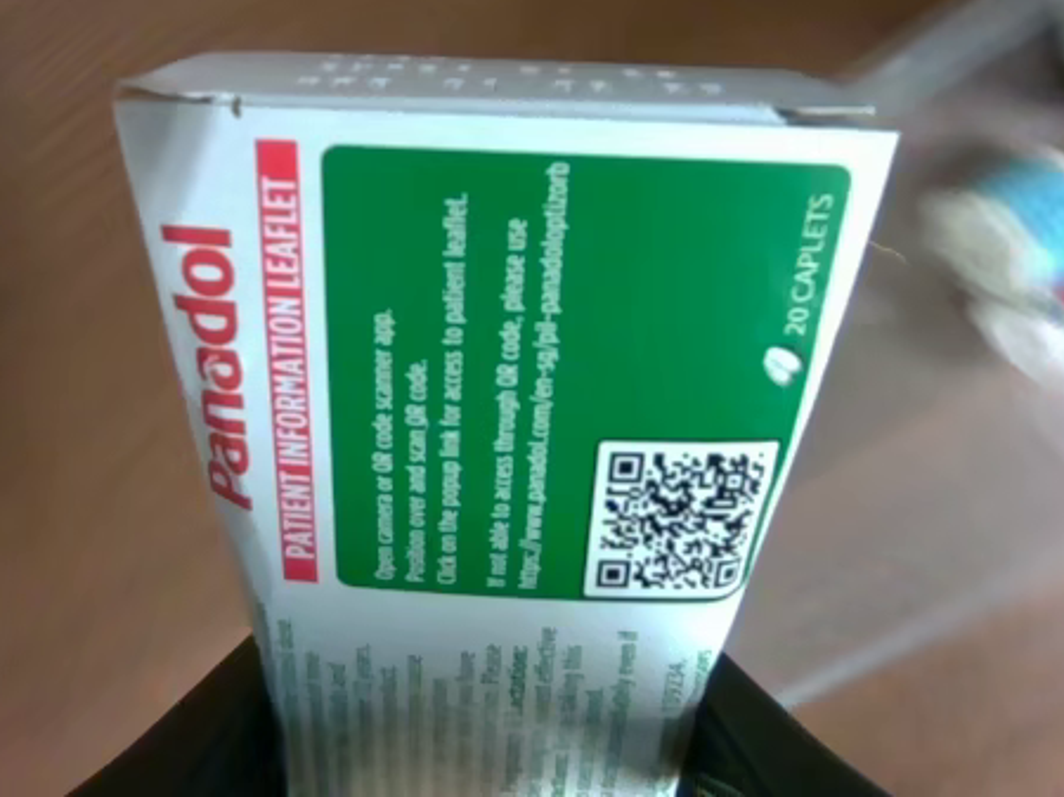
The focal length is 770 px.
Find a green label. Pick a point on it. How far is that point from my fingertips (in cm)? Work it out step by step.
Where the fingertips would meet: pixel (474, 644), depth ≈ 9.5 cm
Green label: pixel (578, 292), depth ≈ 5.1 cm
Forward = object depth - fingertip depth = 5.1 - 9.5 = -4.4 cm
Right of the fingertips ≈ 0.7 cm
Down from the fingertips ≈ -3.9 cm
Straight-line distance = sqrt(forward^2 + right^2 + down^2) = sqrt((-4.4)^2 + 0.7^2 + (-3.9)^2) = 5.9 cm
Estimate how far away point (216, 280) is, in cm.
5.2
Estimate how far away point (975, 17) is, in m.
0.271
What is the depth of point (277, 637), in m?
0.068
